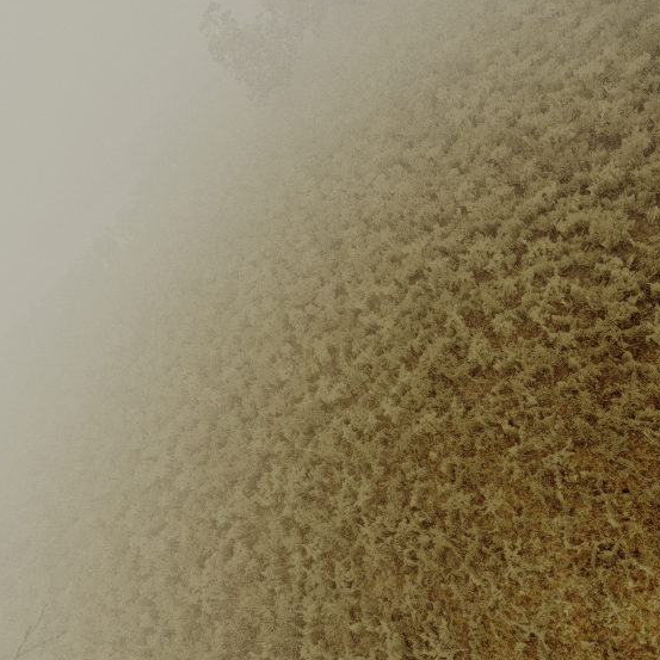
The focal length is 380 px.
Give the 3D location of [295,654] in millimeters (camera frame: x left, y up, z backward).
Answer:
(650, -5911, -7133)

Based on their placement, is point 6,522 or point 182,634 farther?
point 6,522

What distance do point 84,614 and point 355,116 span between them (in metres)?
19.0

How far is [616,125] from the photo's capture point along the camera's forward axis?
8.28 metres

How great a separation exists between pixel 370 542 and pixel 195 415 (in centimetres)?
722

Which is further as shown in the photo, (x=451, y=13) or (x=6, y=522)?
(x=6, y=522)

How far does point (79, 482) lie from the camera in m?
14.6

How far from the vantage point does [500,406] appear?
7170 millimetres

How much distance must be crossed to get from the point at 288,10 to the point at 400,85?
13.1 metres

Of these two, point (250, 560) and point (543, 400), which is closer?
point (543, 400)

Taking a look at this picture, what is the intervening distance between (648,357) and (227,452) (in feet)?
30.3

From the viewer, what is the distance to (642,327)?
248 inches

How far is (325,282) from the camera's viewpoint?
12.0 metres

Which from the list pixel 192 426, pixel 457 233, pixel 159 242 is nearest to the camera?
pixel 457 233

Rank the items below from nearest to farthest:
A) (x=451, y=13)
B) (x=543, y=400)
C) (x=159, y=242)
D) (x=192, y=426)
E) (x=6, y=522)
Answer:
(x=543, y=400) < (x=192, y=426) < (x=451, y=13) < (x=6, y=522) < (x=159, y=242)

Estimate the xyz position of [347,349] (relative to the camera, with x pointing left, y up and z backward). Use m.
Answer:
(-0.45, -0.48, -10.04)

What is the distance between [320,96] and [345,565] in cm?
1993

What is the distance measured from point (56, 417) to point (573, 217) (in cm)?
2184

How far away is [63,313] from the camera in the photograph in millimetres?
29163

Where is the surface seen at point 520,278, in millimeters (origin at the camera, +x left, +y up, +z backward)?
(-3944, 1079, -8096)

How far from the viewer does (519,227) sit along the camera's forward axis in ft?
28.2
